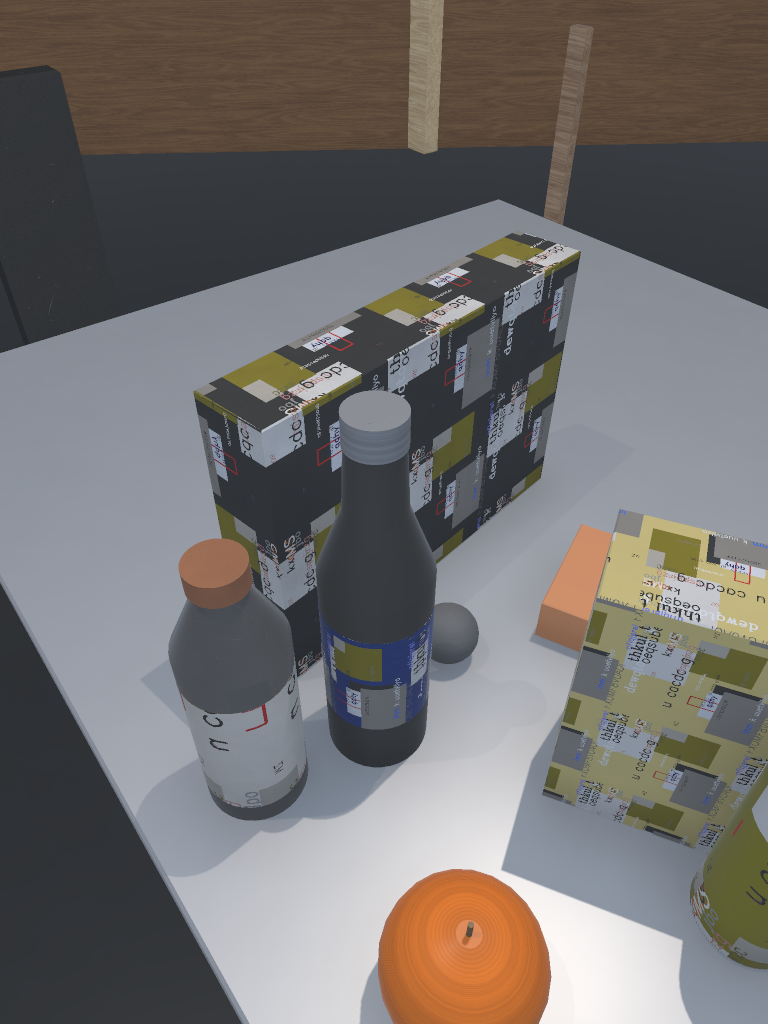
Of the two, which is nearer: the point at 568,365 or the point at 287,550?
the point at 287,550

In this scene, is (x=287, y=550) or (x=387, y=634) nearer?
(x=387, y=634)

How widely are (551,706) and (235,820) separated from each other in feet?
0.662

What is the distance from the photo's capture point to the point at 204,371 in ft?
2.537

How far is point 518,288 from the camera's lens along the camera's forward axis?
0.475 metres

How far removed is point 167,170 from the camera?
320.2 cm

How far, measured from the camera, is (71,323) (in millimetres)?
1395

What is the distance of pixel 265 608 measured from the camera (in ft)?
1.147

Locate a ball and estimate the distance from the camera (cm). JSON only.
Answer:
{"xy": [453, 633], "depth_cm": 47.7}

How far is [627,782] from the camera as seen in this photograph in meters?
0.396

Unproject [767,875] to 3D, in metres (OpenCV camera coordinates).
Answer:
(0.160, 0.152, 0.319)

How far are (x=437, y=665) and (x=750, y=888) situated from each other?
220 mm

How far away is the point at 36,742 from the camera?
3.934 feet

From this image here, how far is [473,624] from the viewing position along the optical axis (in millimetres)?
486

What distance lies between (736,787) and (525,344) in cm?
29.7

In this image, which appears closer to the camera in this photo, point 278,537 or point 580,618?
point 278,537

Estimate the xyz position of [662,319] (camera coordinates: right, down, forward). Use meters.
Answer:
(0.313, -0.216, 0.856)

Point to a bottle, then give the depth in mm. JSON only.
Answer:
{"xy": [376, 590], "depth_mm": 351}

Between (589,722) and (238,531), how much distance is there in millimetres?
214
